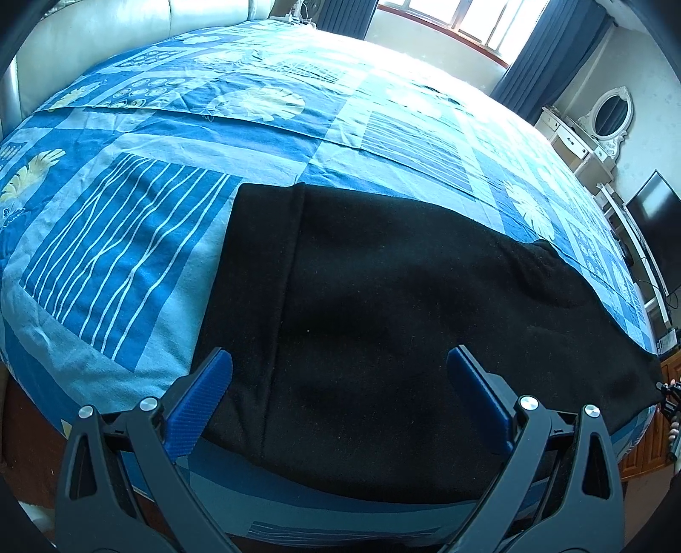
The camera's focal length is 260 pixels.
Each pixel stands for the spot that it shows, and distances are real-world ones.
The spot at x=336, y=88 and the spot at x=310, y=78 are 5.6 cm apart.
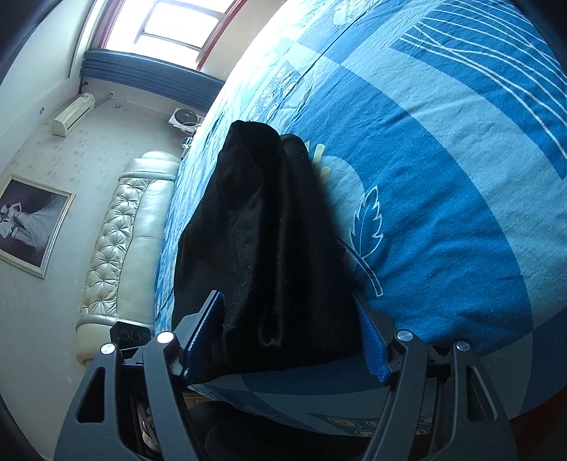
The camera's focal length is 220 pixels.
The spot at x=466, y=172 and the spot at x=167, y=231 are 148.1 cm apart.
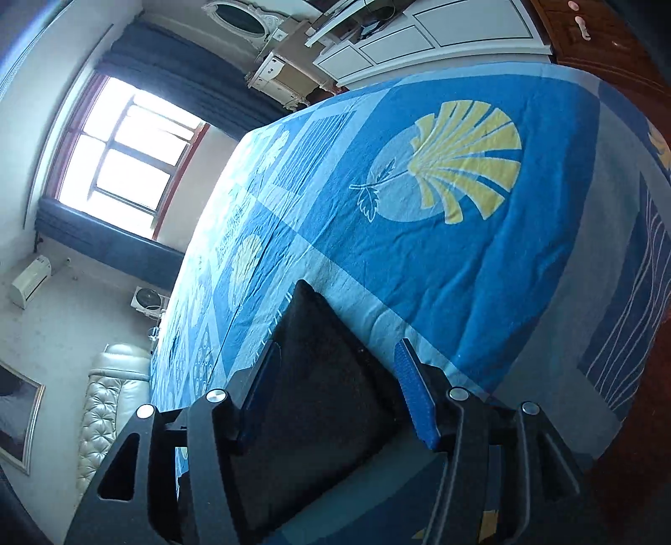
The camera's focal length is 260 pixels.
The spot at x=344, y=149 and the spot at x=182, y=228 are 317.4 cm apart.
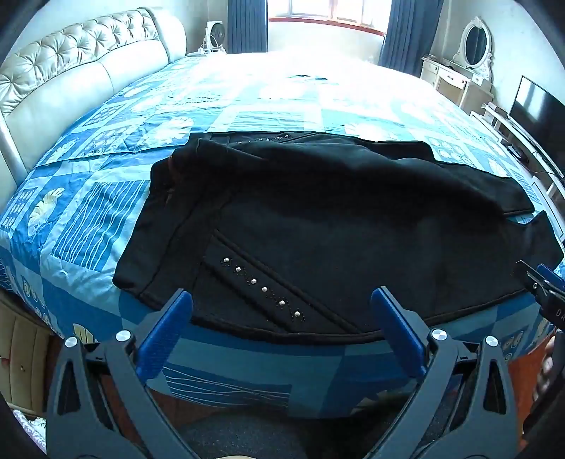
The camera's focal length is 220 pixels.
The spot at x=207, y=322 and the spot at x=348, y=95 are 67.2 cm apart.
